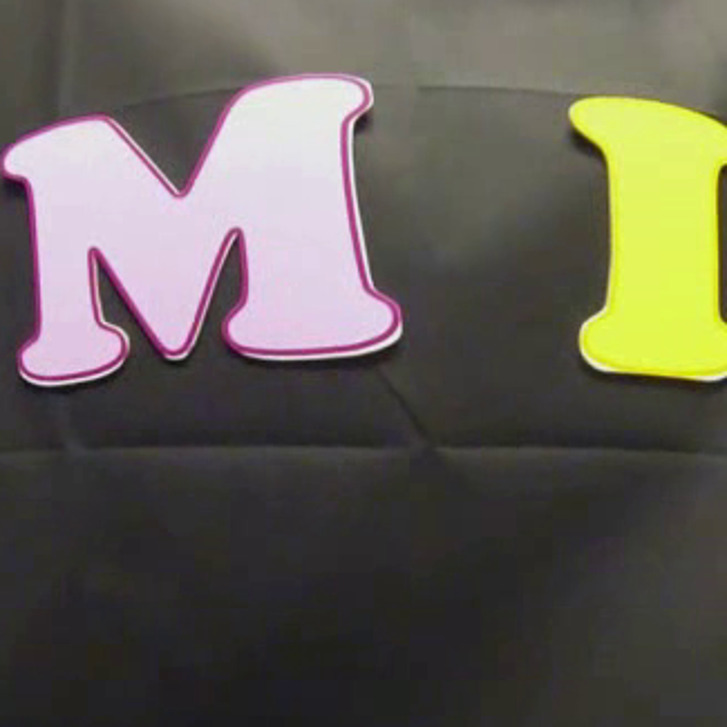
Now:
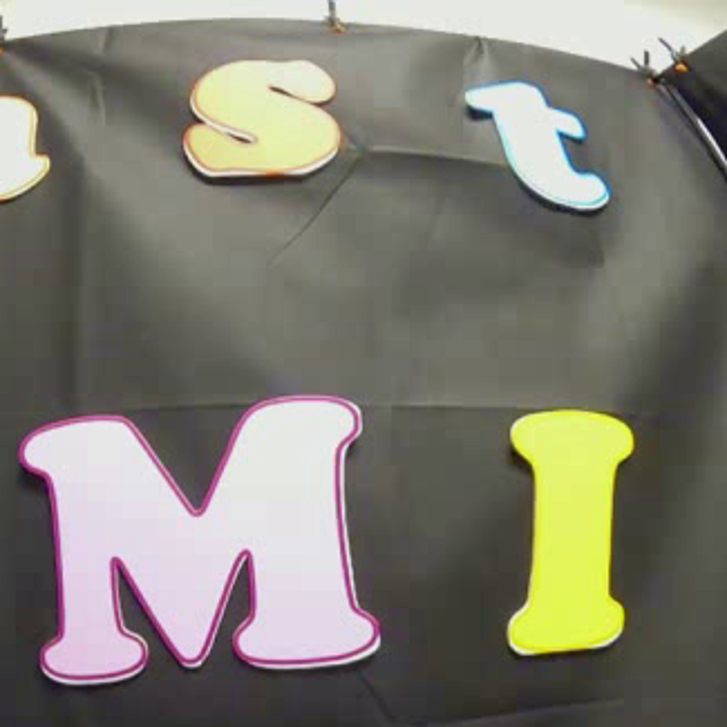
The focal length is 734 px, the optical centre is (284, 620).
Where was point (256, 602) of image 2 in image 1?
[248, 286]
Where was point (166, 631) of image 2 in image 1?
[148, 321]
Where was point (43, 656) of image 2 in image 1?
[20, 358]
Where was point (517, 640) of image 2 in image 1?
[590, 351]
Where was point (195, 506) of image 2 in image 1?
[179, 188]
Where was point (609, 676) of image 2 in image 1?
[717, 425]
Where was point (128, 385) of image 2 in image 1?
[111, 90]
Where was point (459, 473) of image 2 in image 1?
[506, 154]
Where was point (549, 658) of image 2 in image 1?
[634, 383]
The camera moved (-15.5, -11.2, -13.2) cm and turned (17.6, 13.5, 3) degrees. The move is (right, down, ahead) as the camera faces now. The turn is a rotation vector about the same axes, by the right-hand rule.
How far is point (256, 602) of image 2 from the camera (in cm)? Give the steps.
Same point in image 1: (248, 286)
Lens distortion: too large to triangulate
Depth by eye: about 76.1 cm
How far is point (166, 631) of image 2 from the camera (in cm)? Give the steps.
Same point in image 1: (148, 321)
Lens distortion: too large to triangulate
Depth by eye: about 75.0 cm
